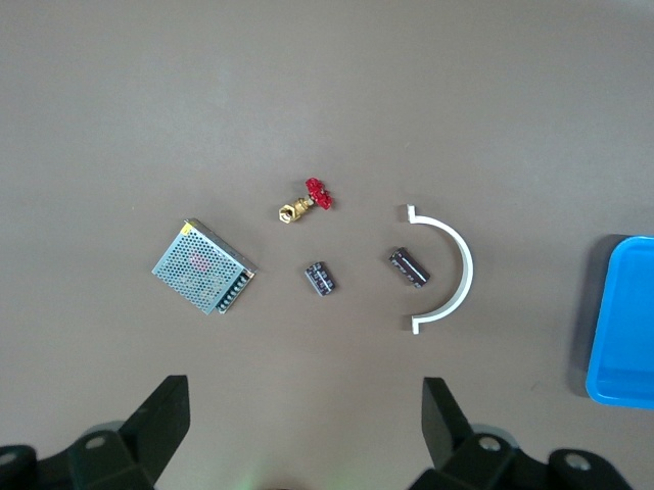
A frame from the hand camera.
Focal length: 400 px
tool tip to the red-handled valve along axis ... 16.7 inches
